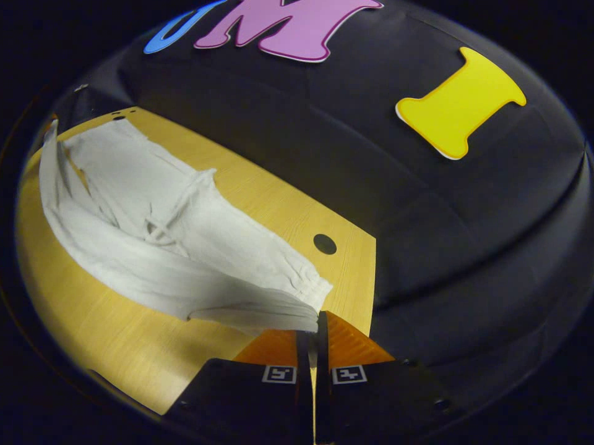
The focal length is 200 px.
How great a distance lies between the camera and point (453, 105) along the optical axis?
0.224 metres

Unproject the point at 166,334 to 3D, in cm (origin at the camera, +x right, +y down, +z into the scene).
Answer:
(-14.5, 13.5, 14.5)

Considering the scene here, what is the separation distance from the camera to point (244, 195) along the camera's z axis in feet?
1.267

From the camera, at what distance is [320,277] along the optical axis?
0.296m

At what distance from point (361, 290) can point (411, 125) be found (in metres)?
0.367

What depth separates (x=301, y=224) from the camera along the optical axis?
407 millimetres

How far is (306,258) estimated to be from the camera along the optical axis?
0.336 metres

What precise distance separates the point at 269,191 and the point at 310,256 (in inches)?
7.79

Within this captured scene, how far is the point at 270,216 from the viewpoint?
0.375 m

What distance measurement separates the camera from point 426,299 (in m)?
0.401

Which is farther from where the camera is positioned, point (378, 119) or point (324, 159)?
point (324, 159)

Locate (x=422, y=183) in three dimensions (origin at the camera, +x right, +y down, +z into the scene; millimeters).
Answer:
(254, -92, 339)

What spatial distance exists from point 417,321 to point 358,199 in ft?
1.299

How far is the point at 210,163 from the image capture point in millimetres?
412

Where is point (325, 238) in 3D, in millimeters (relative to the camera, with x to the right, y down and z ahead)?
(59, 37, 404)

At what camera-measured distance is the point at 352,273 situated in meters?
0.360

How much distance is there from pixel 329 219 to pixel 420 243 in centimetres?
24.0

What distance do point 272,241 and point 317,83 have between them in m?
0.358

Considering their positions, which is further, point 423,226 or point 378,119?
point 423,226

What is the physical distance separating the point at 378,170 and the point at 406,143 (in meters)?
0.089

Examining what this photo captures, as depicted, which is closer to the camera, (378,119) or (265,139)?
(378,119)
